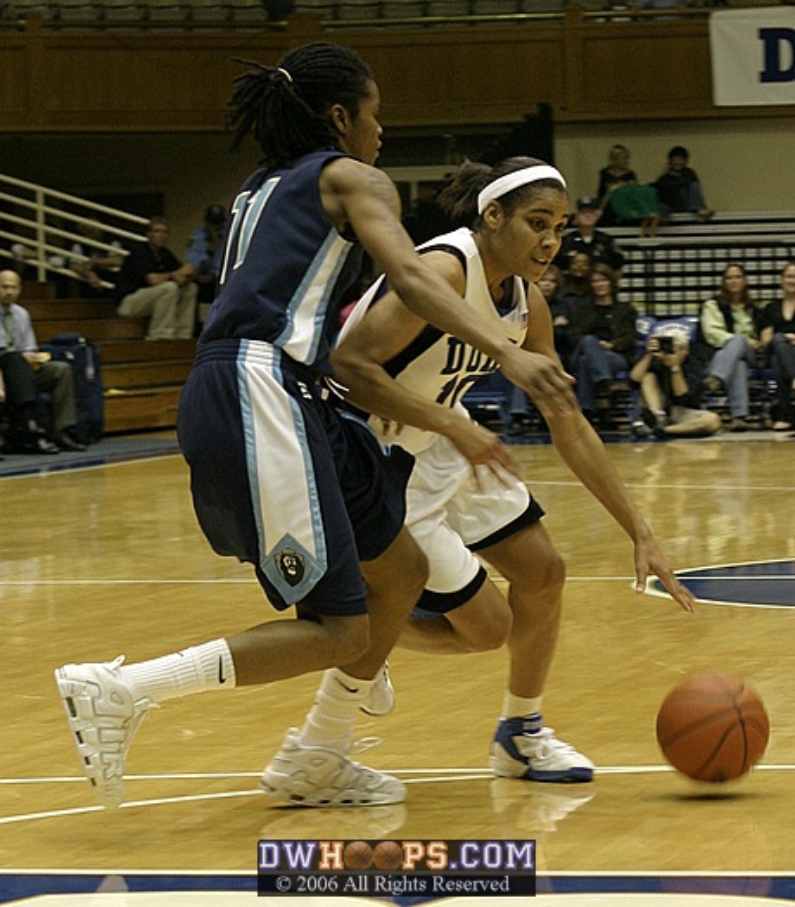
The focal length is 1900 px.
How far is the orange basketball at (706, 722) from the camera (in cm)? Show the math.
Edge pixels: (655, 728), (770, 728)
True size ≈ 27.1 cm
Size in the image = 770 - 655 = 115 px
Distance = focal length · true size / size in the image = 1900 · 27.1 / 115 = 447.7 cm
